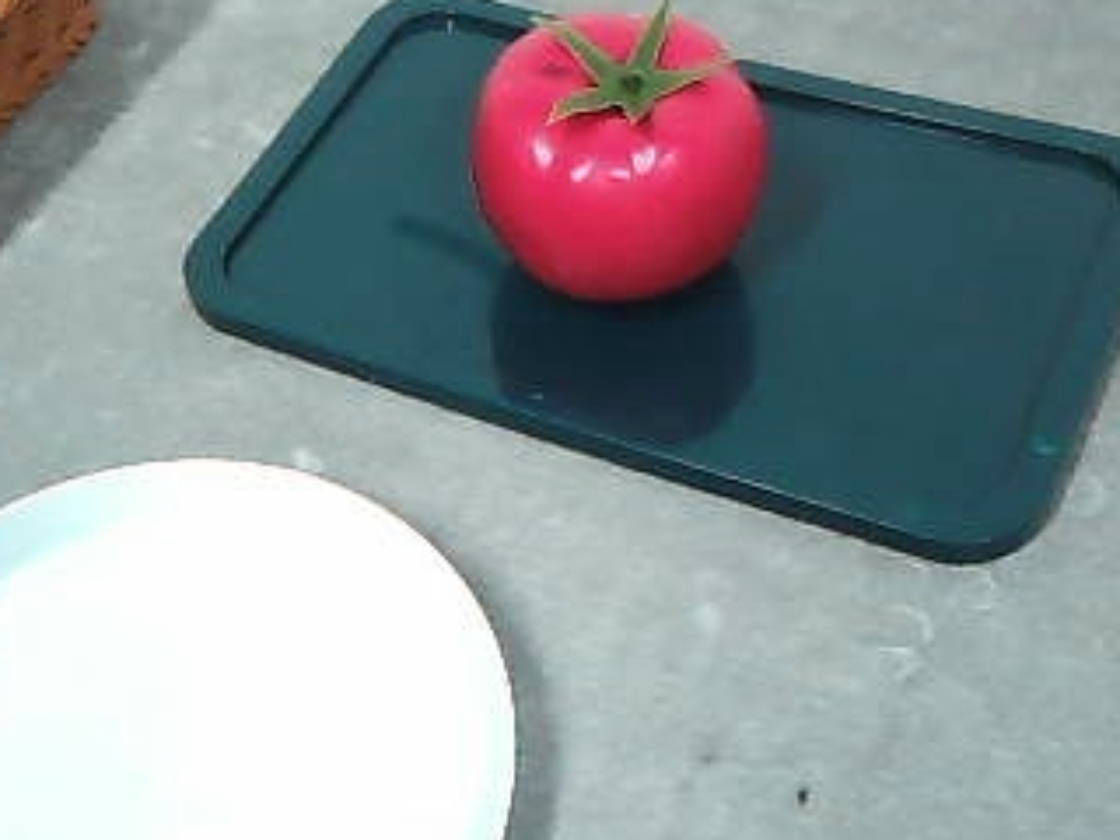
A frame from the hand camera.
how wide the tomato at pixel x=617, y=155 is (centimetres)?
8.2
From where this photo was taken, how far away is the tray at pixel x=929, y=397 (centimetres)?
43.5
